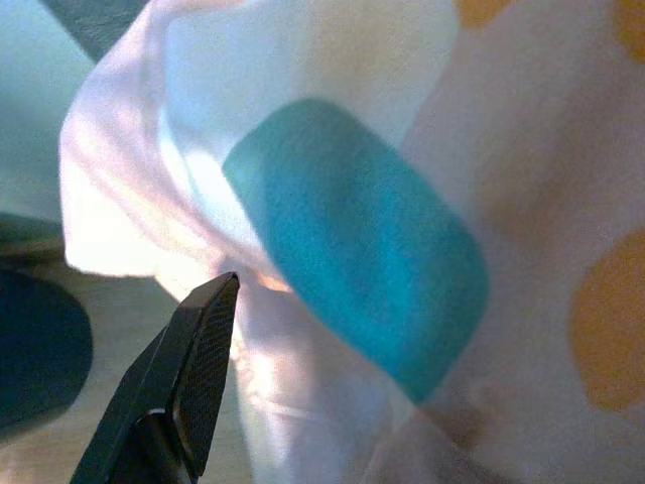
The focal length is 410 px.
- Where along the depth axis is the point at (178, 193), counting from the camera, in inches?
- Approximately 4.5 inches.
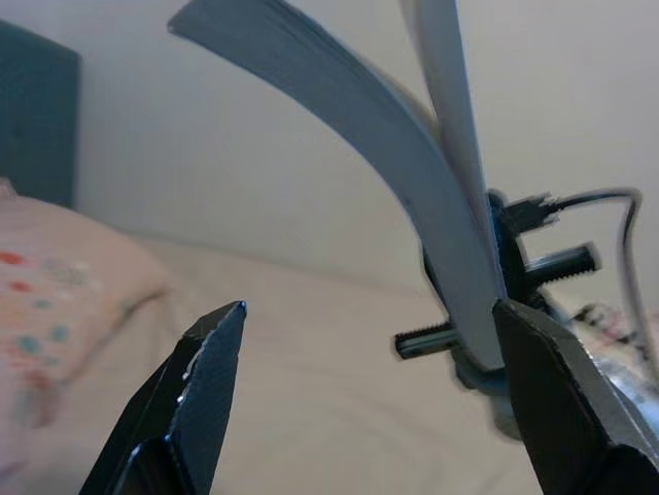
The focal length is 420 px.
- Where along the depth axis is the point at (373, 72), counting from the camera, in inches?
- Approximately 4.5 inches.
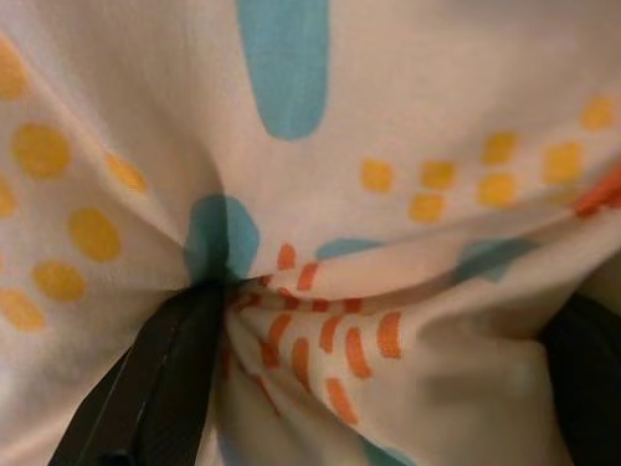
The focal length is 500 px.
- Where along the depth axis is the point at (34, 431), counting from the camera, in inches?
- Approximately 3.6 inches.
